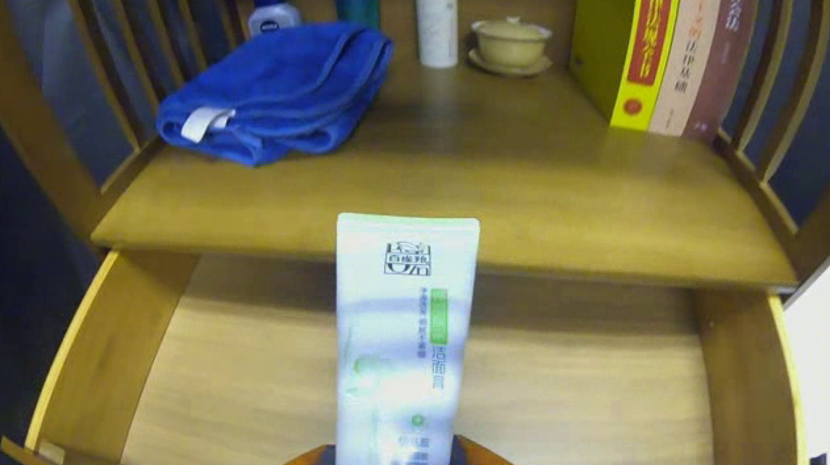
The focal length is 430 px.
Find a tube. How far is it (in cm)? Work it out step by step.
Location: (399, 371)
Endpoints: (337, 393), (459, 398)
Size in pixels = √((459 − 337)² + (398 − 393)²) = 122 px
Actual size ≈ 3.6 cm
Depth = focal length × actual size ÷ size in pixels = 430 × 3.6 ÷ 122 = 12.7 cm
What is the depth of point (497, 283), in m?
0.396
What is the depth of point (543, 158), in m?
0.302
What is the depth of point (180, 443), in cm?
30.7
